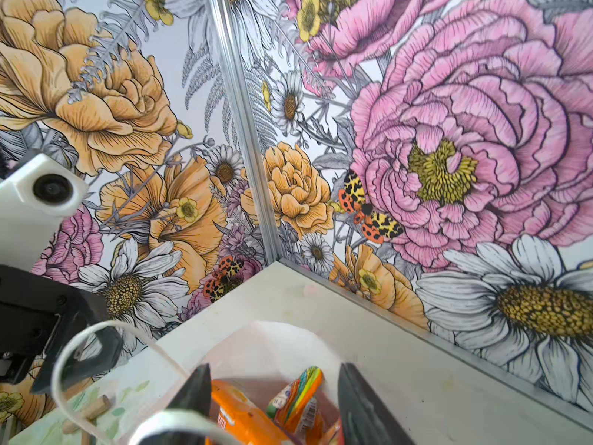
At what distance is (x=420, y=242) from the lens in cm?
47.1

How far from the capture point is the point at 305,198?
26.04 inches

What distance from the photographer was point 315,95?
0.524 m

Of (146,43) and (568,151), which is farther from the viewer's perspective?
(146,43)

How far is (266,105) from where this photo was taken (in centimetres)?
63.8

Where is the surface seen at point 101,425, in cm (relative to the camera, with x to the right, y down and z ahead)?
(-37.5, 36.4, 42.5)

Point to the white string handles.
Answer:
(56, 386)

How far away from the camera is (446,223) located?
0.427 meters

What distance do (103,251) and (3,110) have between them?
285 mm

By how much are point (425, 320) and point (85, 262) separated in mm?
738

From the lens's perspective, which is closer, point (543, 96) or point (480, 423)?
point (543, 96)

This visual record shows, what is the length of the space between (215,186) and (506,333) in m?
0.675

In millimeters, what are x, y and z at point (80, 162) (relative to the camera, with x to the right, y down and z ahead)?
(-442, -114, 475)

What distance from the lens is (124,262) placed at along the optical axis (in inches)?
22.06

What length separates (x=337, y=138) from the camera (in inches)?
20.59

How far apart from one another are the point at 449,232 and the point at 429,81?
8.48 inches

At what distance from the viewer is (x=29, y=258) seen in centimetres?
16.5

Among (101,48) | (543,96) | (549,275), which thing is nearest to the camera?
(543,96)
